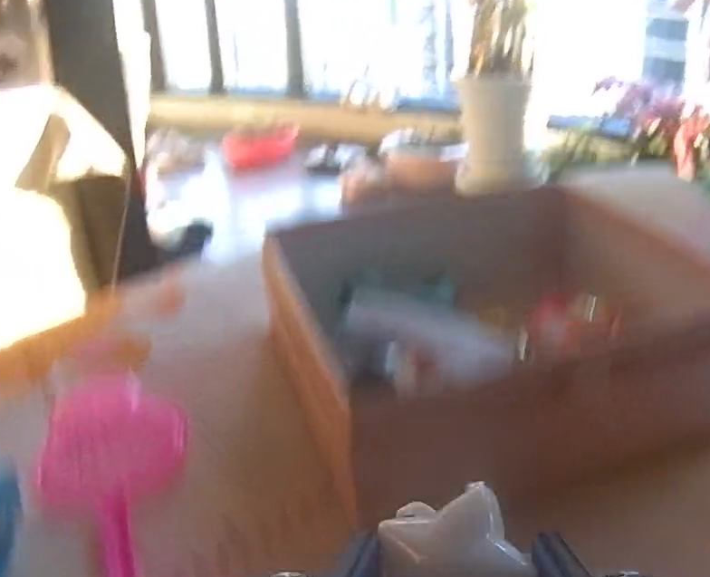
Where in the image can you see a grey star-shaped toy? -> (455, 573)
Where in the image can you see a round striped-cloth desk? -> This image doesn't seem to have a round striped-cloth desk in it.
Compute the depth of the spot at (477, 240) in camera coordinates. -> 0.423 m
